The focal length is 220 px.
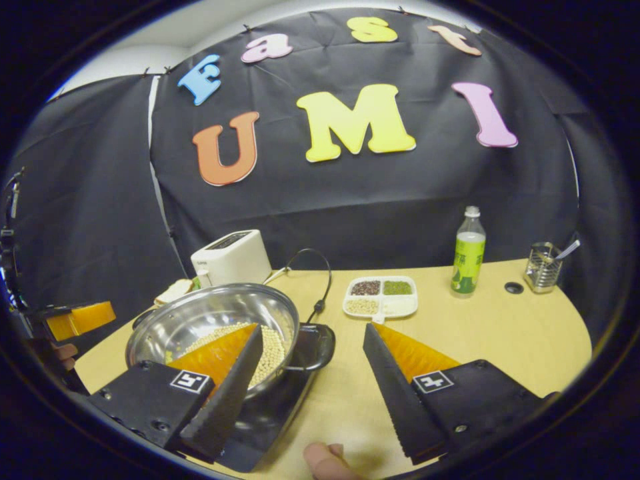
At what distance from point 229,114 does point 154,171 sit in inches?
16.29

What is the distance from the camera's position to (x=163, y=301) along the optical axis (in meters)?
0.455

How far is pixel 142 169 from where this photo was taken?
62.0 centimetres

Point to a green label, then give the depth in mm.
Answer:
[467, 258], 353 mm

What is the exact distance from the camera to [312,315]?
1.393ft

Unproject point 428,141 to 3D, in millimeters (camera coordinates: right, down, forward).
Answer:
(355, -367, 563)

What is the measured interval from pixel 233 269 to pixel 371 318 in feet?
1.091

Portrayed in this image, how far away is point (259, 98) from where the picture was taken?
61.0 centimetres

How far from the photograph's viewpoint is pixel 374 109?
1.906ft

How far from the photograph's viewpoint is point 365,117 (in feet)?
1.968

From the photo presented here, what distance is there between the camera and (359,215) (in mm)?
696

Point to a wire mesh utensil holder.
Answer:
(543, 267)

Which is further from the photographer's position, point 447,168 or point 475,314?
point 447,168

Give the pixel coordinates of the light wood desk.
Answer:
(503,333)

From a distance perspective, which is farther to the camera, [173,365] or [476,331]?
[476,331]

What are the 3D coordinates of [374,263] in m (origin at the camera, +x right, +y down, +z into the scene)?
(0.193, 0.094, 0.736)

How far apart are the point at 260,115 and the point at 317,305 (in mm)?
738

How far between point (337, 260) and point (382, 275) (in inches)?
9.76

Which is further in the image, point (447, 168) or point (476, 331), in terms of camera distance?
point (447, 168)

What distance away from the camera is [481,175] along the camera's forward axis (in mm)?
530
